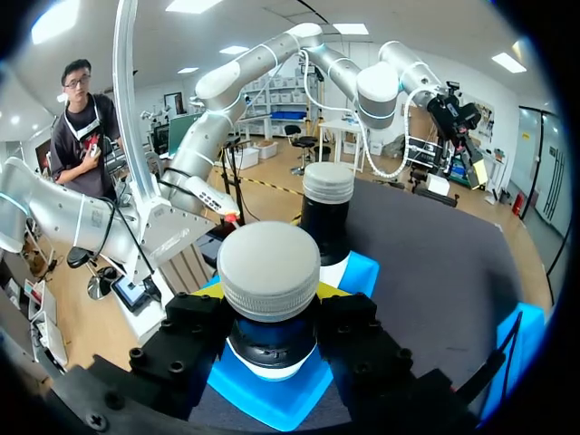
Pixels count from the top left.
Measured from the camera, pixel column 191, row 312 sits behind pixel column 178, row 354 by twenty-three millimetres.
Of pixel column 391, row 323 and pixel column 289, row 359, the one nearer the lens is pixel column 289, row 359.
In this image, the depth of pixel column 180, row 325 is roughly sixty-four millimetres.
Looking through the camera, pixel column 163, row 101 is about four thousand four hundred six millimetres away.
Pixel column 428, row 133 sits two thousand six hundred forty-two millimetres from the camera.
